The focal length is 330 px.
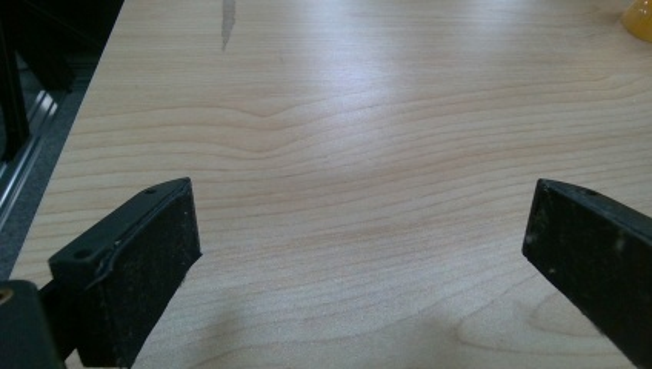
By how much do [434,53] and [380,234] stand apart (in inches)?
6.38

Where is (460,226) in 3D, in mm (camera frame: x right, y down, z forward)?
(62, 19, 153)

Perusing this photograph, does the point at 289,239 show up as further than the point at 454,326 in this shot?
Yes

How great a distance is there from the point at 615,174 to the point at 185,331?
8.70 inches

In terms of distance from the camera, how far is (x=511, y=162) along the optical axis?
179 mm

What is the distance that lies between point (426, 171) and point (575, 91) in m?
0.136

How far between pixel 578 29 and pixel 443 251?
0.258 m

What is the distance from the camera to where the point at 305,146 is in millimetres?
181

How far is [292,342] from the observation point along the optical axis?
12.1cm

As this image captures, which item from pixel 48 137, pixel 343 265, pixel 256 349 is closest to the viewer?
pixel 256 349

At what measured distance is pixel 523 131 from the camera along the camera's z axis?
19.5cm

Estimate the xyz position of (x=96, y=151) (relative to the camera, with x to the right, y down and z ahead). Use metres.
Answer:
(-0.119, -0.017, 0.171)

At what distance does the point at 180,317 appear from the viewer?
124 mm

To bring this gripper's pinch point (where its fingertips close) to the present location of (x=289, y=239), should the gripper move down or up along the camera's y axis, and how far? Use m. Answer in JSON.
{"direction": "down", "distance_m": 0.022}

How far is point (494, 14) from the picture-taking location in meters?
0.286

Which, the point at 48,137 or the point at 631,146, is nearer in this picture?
the point at 631,146

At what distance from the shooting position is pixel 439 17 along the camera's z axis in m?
0.278

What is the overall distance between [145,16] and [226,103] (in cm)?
13.0

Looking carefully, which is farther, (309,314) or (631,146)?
(631,146)

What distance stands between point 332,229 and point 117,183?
0.347 feet

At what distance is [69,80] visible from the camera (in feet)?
3.938

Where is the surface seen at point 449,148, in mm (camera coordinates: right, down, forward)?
(68, -20, 184)

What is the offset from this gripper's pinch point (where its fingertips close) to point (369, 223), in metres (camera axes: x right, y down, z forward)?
(0.010, 0.016, 0.041)

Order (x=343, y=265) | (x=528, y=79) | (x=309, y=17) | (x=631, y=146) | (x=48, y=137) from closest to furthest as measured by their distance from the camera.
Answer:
(x=343, y=265)
(x=631, y=146)
(x=528, y=79)
(x=309, y=17)
(x=48, y=137)

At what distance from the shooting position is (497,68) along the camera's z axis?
0.235 m

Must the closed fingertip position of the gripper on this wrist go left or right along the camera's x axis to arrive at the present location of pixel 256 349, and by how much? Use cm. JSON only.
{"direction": "left", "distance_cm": 3.5}

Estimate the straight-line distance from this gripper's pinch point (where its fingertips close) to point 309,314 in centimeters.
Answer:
5.2
